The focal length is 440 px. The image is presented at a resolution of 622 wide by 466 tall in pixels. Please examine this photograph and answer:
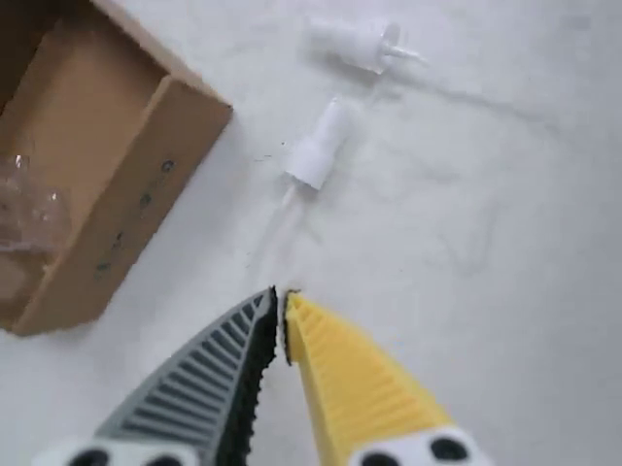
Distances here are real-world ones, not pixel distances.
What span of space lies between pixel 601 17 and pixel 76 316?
1.068 ft

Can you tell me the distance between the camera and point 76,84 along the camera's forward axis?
11.91 inches

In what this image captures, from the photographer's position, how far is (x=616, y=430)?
18.6cm

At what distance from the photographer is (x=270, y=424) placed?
0.824ft

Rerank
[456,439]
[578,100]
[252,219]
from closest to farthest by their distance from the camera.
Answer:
1. [456,439]
2. [578,100]
3. [252,219]

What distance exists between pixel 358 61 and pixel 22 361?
338 millimetres

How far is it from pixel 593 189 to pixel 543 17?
82 mm

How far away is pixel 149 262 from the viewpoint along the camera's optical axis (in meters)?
0.301

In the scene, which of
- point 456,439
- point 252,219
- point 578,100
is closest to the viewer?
point 456,439

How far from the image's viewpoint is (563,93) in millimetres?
199

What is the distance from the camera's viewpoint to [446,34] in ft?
0.724

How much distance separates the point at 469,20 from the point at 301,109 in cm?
9.9

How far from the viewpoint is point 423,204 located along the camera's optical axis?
22.6 centimetres

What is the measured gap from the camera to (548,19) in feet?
0.658

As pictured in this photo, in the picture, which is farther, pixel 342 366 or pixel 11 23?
pixel 11 23

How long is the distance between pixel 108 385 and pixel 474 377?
245mm

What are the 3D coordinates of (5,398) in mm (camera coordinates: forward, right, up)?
(349, -246, -131)

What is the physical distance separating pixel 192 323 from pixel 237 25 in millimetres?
191

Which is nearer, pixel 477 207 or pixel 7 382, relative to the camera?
pixel 477 207

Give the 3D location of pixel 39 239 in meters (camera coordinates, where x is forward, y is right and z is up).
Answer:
(0.305, -0.189, -0.003)

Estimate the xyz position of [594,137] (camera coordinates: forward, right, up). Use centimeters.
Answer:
(19.4, 12.4, 4.3)

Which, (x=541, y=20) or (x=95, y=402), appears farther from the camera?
(x=95, y=402)

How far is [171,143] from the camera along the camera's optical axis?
23.6 centimetres
